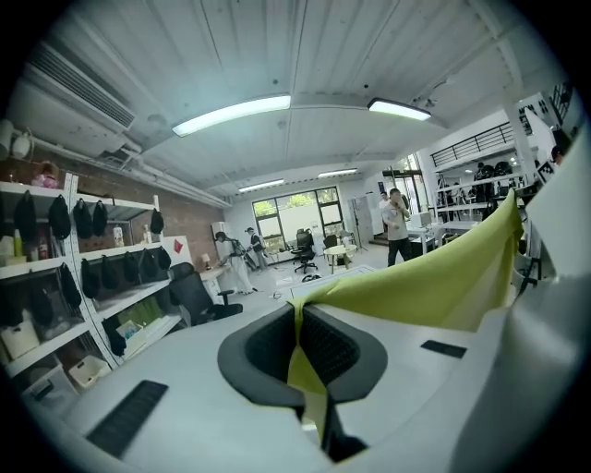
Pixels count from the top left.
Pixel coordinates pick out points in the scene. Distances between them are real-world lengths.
Query: If I drew a straight line from the spot at [392, 119] to the spot at [225, 214], how long would it be? Roughly is fine. Tell me briefly.
Result: roughly 24 ft
Query: If I drew a straight line from the spot at [377, 118] to the spot at [167, 220], how long would it be? Roughly is fine. Tell me briefly.
Result: roughly 19 ft
Query: If I drew a straight line from the spot at [385, 116] to the spot at [174, 202], how long would it be? Roughly is fine. Tell me briefly.
Result: roughly 20 ft
Query: Which has the larger depth value, the spot at [225, 214] or the spot at [392, 119]? Tell me briefly.
Result: The spot at [225, 214] lies farther out.
Query: What's the camera depth reading for the spot at [377, 118]? Roughly is fine. Tell me briefly.
Result: I'd say 9 ft.
Query: In terms of distance to the camera, which is greater: the spot at [174, 202] or the spot at [385, 116]? Tell me briefly.
Result: The spot at [174, 202] is the more distant one.
Query: What's the distance to the spot at [167, 220] from the camera position? Roughly is fine. Tell me briefly.
Result: It's roughly 9 ft from the lens.
